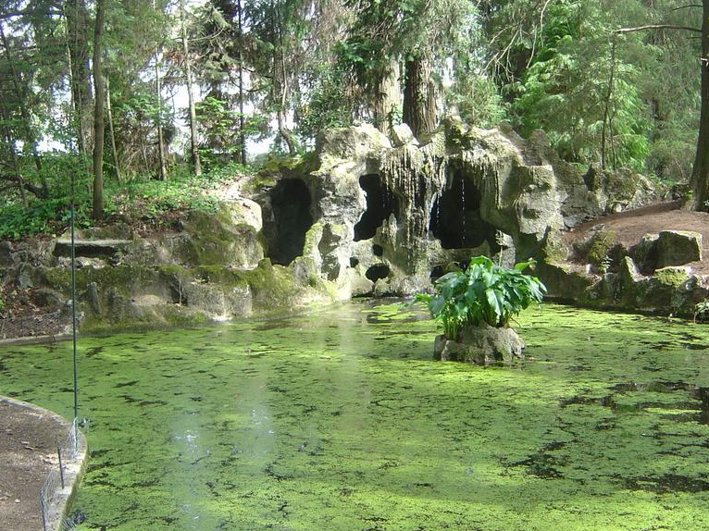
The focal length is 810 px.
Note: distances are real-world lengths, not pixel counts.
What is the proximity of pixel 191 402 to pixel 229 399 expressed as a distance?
11.8 inches

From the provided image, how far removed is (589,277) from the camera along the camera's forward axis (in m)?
11.8

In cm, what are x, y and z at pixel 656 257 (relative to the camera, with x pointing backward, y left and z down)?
(-1149, -425, -11)

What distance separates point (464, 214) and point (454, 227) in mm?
333

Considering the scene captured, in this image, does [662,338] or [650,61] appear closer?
[662,338]

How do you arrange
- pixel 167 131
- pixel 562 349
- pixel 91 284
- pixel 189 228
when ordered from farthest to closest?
pixel 167 131 > pixel 189 228 > pixel 91 284 > pixel 562 349

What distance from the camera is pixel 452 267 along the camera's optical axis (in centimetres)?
1404

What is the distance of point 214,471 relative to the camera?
15.7 feet

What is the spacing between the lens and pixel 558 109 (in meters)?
16.6

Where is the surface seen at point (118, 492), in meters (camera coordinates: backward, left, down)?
(-4.50, 1.31, 1.25)

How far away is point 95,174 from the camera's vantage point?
12342 mm

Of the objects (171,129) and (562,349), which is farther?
(171,129)

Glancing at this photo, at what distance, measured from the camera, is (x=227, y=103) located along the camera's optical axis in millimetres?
20704

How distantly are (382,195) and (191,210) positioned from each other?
12.0ft

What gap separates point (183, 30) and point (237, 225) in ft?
20.7

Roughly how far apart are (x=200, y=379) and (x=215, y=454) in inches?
87.4

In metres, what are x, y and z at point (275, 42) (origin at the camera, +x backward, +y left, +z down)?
(-20.80, 2.03, -5.74)

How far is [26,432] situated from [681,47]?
19.3 m

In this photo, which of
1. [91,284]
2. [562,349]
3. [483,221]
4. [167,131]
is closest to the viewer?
[562,349]

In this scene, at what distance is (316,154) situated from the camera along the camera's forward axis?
45.1 feet

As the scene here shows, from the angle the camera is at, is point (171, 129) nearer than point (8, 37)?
No

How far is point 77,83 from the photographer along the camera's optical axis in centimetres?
1392

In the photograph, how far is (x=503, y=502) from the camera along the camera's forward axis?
4242 mm
